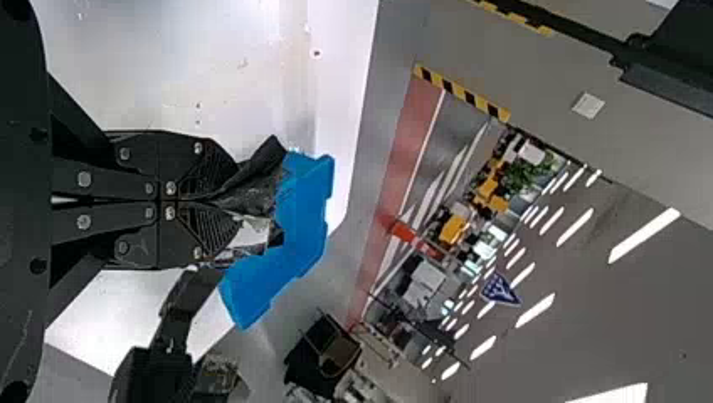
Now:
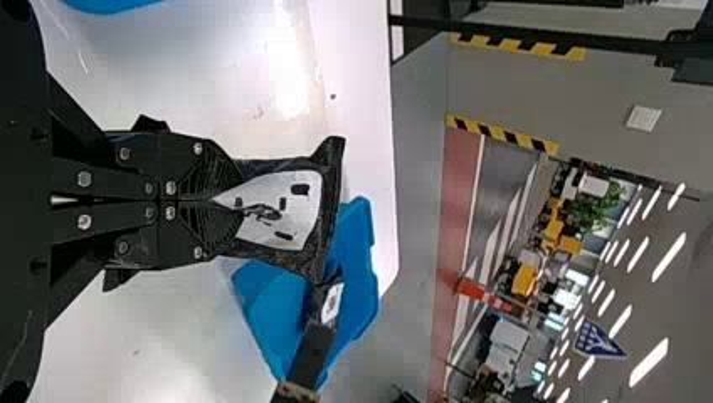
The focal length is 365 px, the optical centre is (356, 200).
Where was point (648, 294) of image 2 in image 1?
[551, 256]
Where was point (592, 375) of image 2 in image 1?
[489, 315]
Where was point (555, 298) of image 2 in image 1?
[475, 248]
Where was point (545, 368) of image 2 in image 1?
[453, 306]
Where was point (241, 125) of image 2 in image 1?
[225, 75]
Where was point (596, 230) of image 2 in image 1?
[523, 194]
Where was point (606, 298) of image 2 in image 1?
[516, 254]
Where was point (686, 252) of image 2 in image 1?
[589, 226]
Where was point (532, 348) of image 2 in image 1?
[445, 288]
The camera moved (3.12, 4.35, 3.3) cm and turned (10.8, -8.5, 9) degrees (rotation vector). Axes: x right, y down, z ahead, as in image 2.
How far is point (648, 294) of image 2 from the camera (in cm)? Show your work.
Match in image 1: (551, 256)
Lens distortion: small
With the camera's turn undone = (551, 256) rotated by (-10.8, 8.5, -9) degrees = (651, 298)
Parallax in y = 298 - 294 = 4 px, too small to triangulate
Estimated depth ≈ 540.4 cm
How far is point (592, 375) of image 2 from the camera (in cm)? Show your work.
Match in image 1: (489, 315)
Lens distortion: small
With the camera's turn undone = (489, 315) rotated by (-10.8, 8.5, -9) degrees = (594, 377)
Parallax in x = 594 - 592 = 2 px, too small to triangulate
Estimated depth ≈ 563.6 cm
